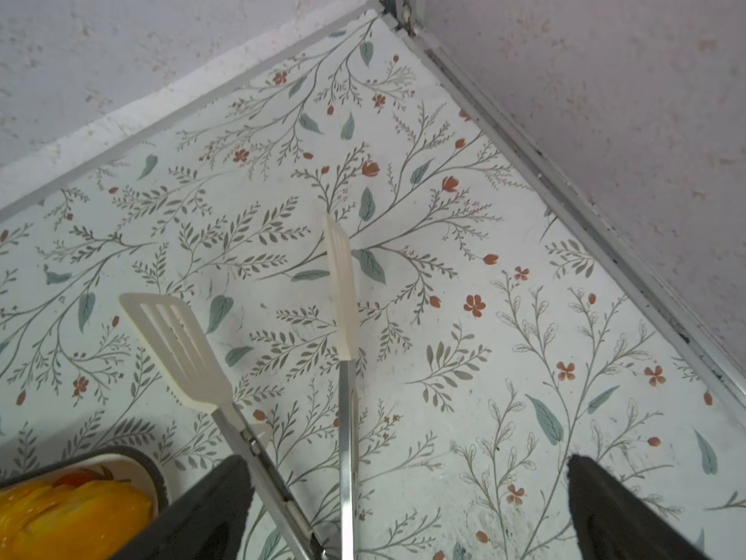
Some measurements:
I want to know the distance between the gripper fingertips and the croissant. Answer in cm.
26.0 cm.
